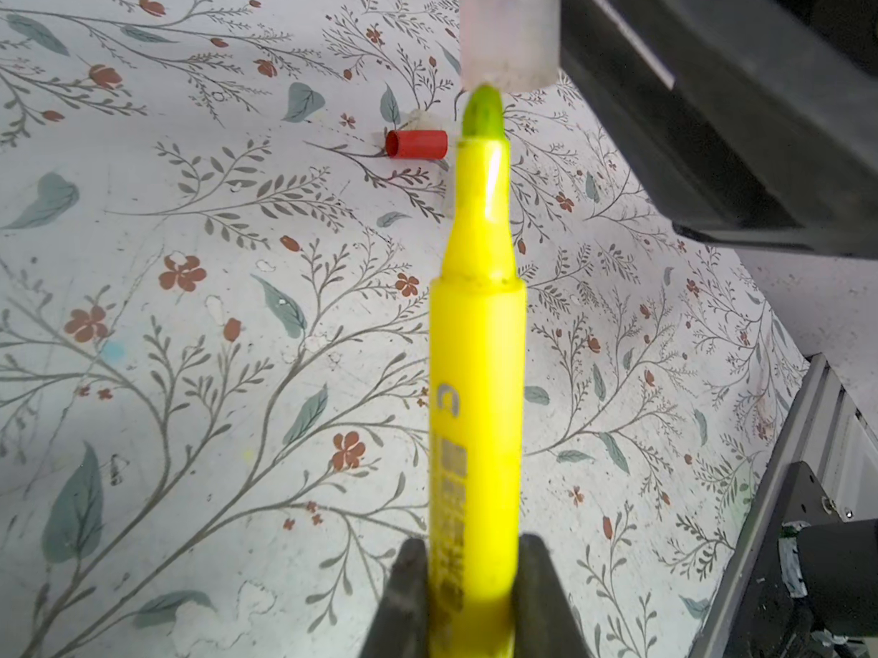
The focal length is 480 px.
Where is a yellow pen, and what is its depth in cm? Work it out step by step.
Position in the image: (475, 384)
Edges: (429, 403), (523, 406)
Apparent span = sqrt((523 - 429)**2 + (406 - 403)**2) = 94 px
True span ~ 1.4 cm
Depth = focal length * true span / apparent span = 480 * 1.4 / 94 = 7.1 cm
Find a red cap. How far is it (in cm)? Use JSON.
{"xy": [416, 143], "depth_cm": 29.5}
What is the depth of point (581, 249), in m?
0.374
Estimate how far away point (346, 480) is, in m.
0.200
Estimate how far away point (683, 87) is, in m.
0.073
